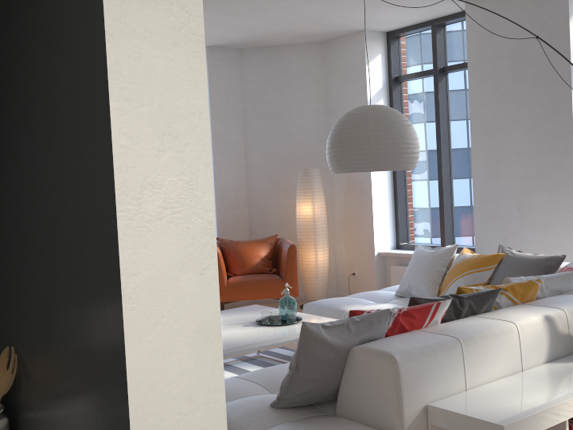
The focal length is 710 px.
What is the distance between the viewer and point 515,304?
383cm

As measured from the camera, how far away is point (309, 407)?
3186mm

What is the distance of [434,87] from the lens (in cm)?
737

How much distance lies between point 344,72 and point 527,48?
88.5 inches

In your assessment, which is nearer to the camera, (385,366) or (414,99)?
(385,366)

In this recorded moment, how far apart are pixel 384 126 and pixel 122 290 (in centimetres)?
360

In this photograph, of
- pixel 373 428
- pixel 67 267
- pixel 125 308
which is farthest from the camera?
pixel 373 428

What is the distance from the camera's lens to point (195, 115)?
3.18ft

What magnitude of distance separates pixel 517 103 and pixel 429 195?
5.54ft

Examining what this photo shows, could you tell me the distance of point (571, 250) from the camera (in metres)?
5.98

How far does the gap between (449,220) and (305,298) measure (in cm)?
178

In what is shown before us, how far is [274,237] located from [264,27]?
7.24 feet

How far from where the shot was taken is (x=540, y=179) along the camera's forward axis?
615cm

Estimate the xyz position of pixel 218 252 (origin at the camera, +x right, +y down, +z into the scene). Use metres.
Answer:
(-0.68, 0.37, 7.05)

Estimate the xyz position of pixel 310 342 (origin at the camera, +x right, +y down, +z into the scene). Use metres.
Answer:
(0.10, 0.53, 2.95)

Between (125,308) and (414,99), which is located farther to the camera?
(414,99)

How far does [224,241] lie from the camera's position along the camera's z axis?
24.7 ft

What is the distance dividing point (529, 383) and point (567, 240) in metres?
3.17

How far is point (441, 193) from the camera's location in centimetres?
741

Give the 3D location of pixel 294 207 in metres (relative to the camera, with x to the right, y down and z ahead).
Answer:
(0.09, -0.09, 8.27)

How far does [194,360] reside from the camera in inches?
38.2

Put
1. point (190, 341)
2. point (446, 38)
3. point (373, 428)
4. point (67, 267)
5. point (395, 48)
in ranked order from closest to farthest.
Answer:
point (190, 341), point (67, 267), point (373, 428), point (446, 38), point (395, 48)

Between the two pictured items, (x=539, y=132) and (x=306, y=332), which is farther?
(x=539, y=132)
